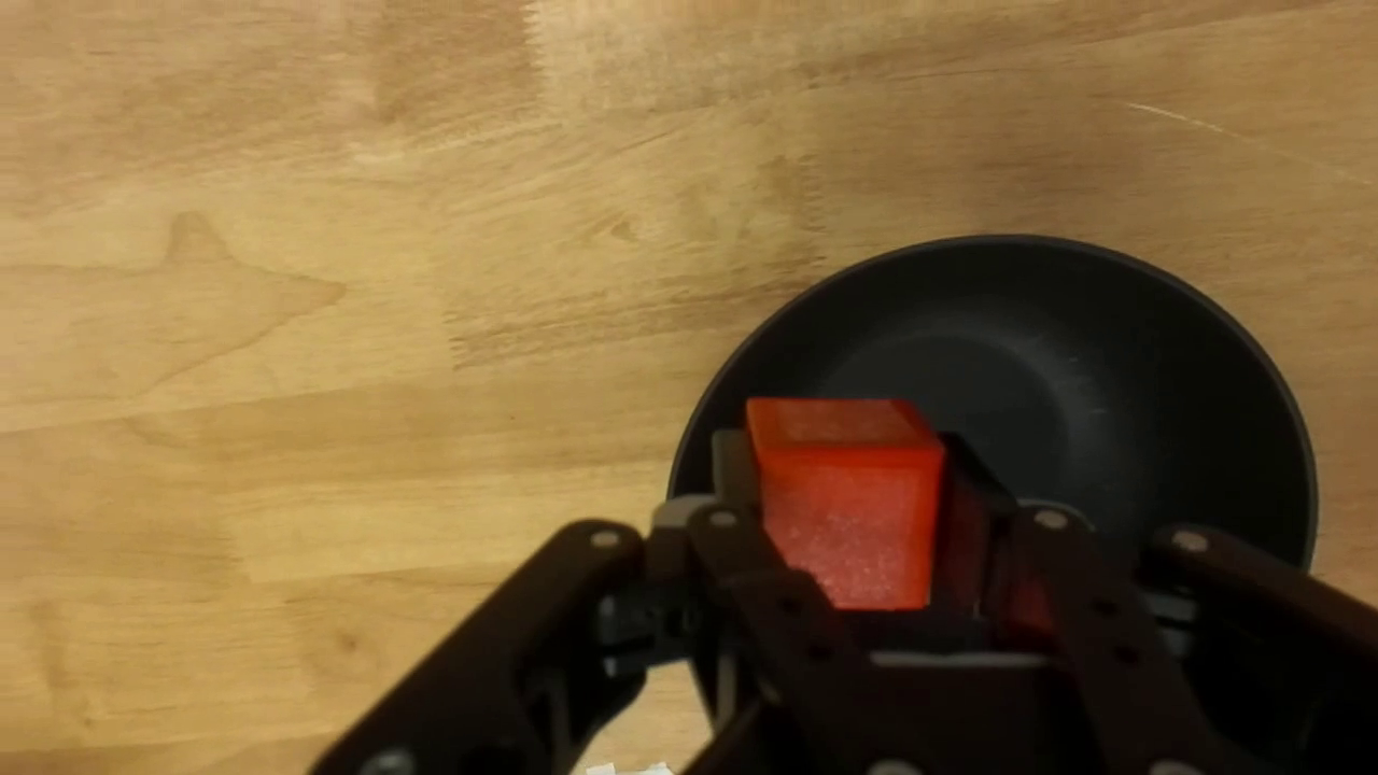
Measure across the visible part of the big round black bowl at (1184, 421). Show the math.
Real span: about 13.8 cm
Edges: (733, 352), (1300, 416)
Span in the image = sqrt((1300 - 733)^2 + (416 - 352)^2) = 571 px
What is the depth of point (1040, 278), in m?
0.216
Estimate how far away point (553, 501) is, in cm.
30.2
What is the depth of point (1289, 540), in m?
0.206
